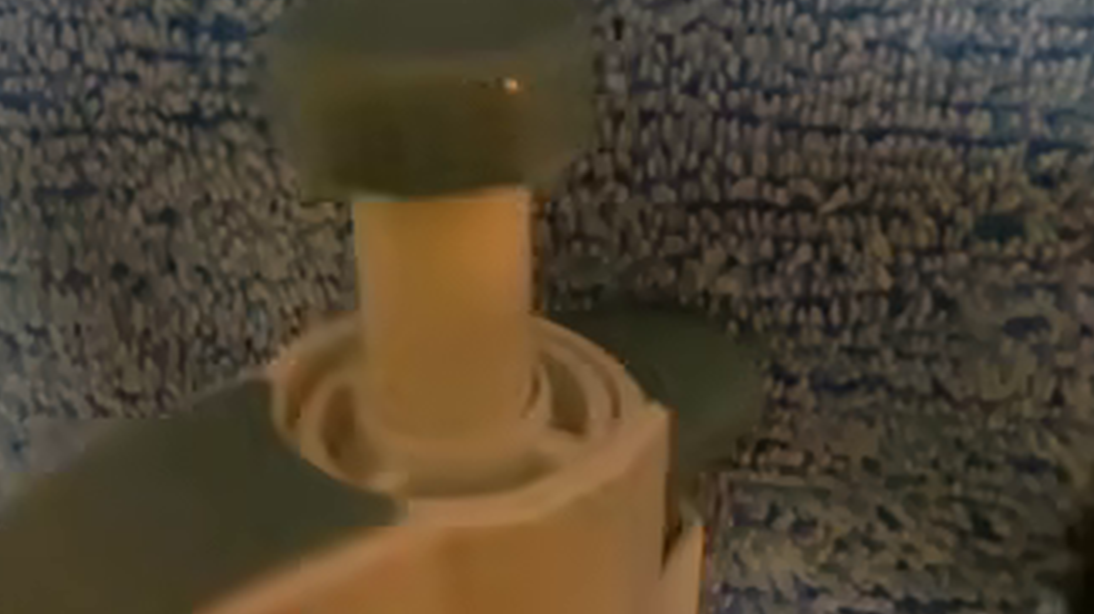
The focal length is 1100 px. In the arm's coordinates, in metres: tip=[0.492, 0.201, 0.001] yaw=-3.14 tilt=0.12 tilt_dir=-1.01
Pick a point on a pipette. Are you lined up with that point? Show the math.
Pipette: pixel (450, 538)
Where the gripper would land: (604, 570)
Error right in the picture ≈ -0.006 m
Error up in the picture ≈ 0.024 m
Picture right, in the arm's axes = (cos(yaw), sin(yaw)) = (cos(-3.14), sin(-3.14)) = (-1.000, -0.002)
Picture up, in the arm's axes = (-sin(yaw), cos(yaw)) = (0.002, -1.000)
Move = error right * picture right + error up * picture up = -0.006 * (-1.000, -0.002) + 0.024 * (0.002, -1.000) = (0.006, -0.024) m
Goal = tip + move = (0.492, 0.201) + (0.006, -0.024) = (0.498, 0.177) m
Length of the move = sqrt(0.006^2 + (-0.024)^2) = 0.025 m
Lined up (within 0.02 m)? 0.025 >= 0.02, so no
